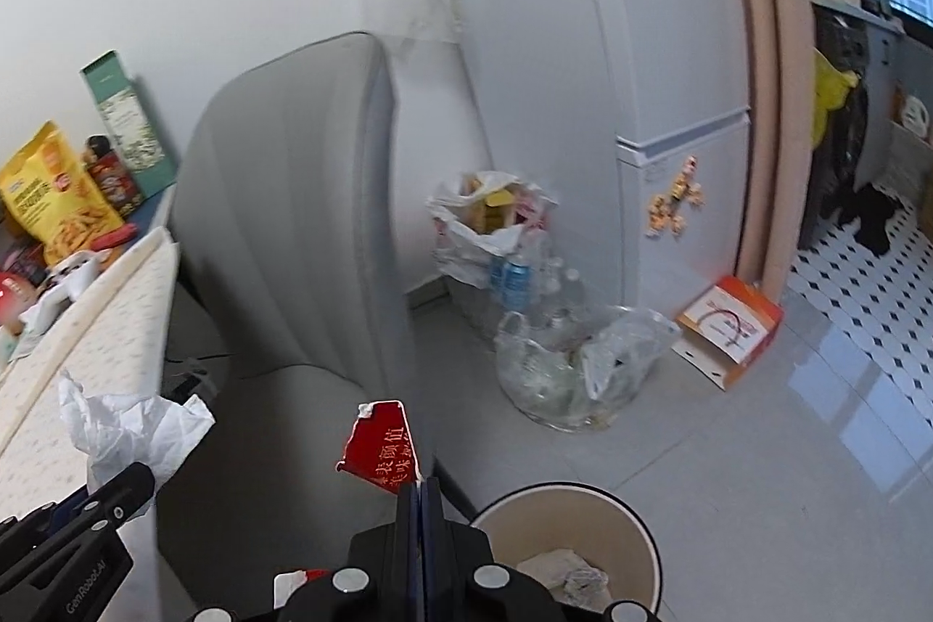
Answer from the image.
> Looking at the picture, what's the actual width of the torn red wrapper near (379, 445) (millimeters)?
~21mm
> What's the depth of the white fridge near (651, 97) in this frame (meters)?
~0.557m
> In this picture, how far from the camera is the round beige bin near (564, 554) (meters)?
~0.612m
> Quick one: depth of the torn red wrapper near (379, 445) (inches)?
~5.2in
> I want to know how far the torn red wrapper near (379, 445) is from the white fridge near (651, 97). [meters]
~0.767m
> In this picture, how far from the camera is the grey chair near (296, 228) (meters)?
~0.536m
